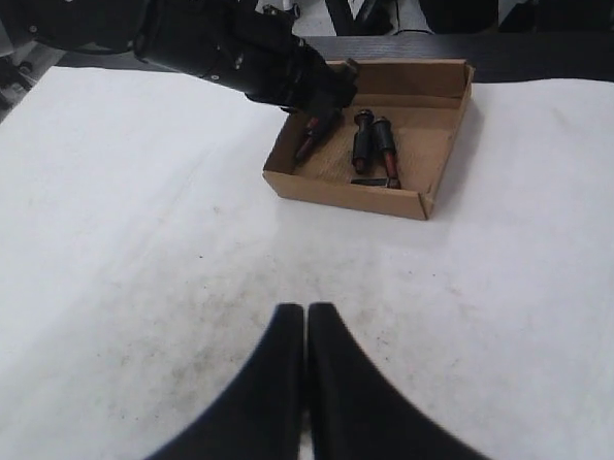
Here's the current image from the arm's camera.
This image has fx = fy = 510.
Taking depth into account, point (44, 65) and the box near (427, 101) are 2.48 meters apart.
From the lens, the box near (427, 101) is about 0.49 meters away.
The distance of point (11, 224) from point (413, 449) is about 0.67 meters.
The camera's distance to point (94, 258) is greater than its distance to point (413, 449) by 0.47 meters.
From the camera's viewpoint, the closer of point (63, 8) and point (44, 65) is point (63, 8).
